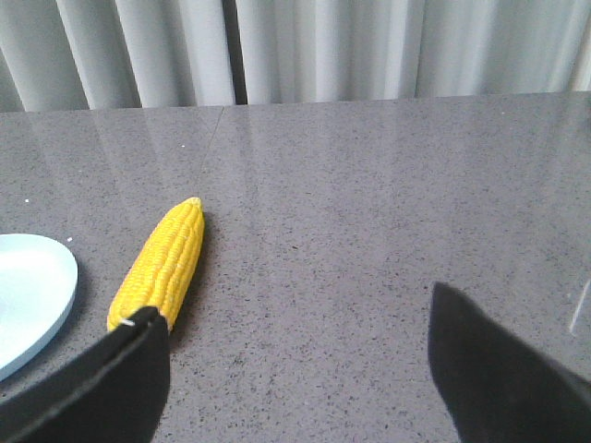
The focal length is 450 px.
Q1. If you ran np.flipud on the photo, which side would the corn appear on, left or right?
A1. left

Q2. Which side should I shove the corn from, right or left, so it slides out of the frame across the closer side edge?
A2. right

